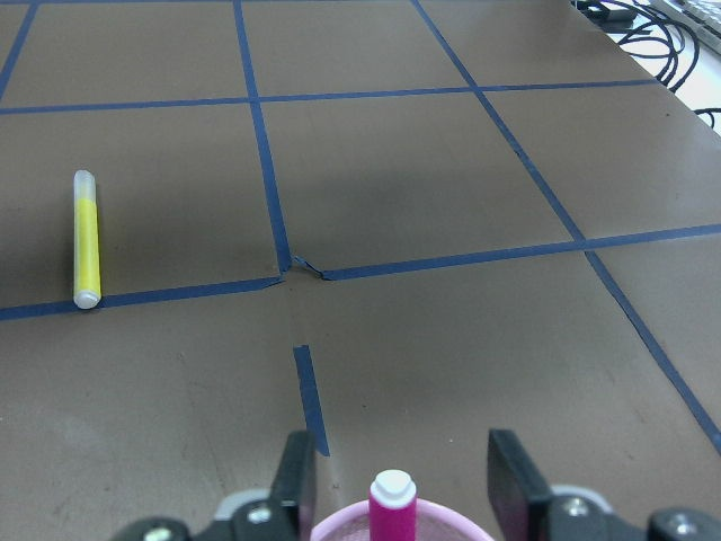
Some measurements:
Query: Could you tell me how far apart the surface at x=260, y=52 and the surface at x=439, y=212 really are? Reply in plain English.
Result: It's about 0.307 m.
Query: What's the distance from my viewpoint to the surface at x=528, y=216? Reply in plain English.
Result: I'd estimate 0.440 m.
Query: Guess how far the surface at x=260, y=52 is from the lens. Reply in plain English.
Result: Roughly 0.587 m from the viewpoint.
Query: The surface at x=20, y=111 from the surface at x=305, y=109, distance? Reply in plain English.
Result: They're about 0.263 m apart.
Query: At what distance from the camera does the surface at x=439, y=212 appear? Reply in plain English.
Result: Approximately 0.435 m.
